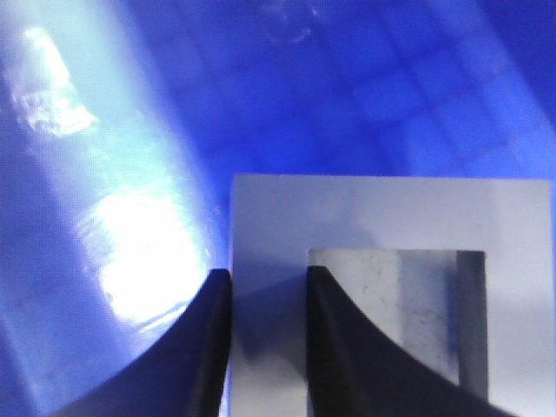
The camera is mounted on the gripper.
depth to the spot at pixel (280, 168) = 21.2 centimetres
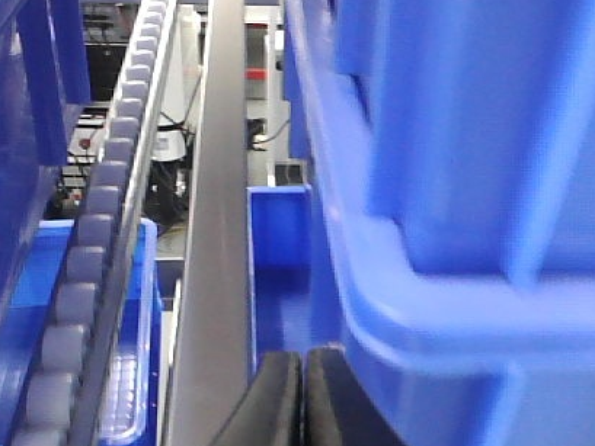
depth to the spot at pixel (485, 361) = 17.3 centimetres
